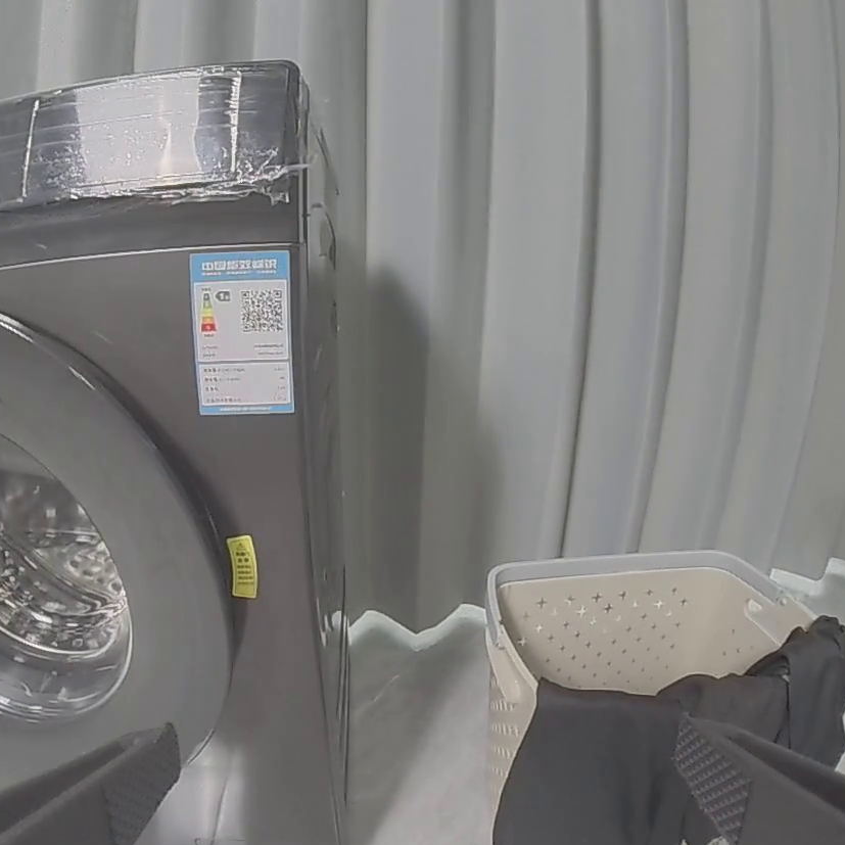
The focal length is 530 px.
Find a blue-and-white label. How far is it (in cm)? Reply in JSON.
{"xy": [243, 321], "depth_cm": 33.8}
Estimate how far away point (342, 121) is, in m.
0.77
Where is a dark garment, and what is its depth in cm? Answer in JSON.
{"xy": [597, 790], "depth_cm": 44.3}
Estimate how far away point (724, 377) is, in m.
0.97
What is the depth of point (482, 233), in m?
0.89
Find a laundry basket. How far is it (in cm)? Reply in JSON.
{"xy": [624, 621], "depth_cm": 70.9}
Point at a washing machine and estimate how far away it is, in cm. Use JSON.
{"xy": [45, 327], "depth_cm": 32.5}
